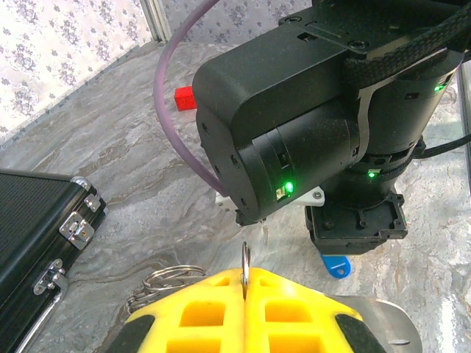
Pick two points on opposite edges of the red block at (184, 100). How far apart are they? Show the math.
Actual size ≈ 3.7 cm
Edge pixels: (182, 88), (187, 109)
Size in the image = √((187 - 182)² + (109 - 88)²) = 22 px
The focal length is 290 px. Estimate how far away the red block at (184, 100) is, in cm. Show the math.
Depth = focal length × actual size / size in the image = 290 × 3.7 / 22 = 48.8 cm
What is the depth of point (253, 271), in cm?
8.6
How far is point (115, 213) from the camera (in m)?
0.368
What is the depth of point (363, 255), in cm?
28.2
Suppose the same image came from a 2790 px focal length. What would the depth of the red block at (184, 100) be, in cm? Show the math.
Depth = focal length × actual size / size in the image = 2790 × 3.7 / 22 = 469.2 cm
